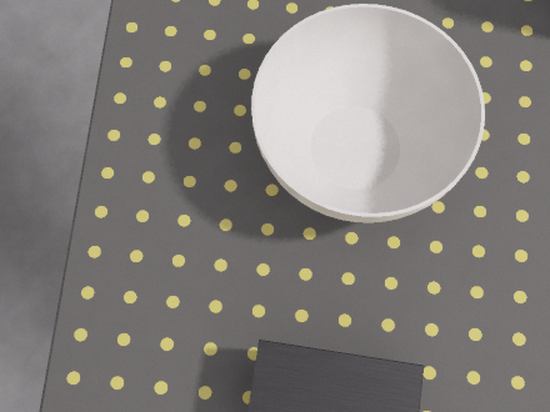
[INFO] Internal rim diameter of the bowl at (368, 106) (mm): 131
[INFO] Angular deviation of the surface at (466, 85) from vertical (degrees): 9
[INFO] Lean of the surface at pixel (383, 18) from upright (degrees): 7
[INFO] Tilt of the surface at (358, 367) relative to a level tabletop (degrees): 0
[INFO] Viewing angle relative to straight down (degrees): 20
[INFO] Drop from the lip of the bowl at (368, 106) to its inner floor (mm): 58
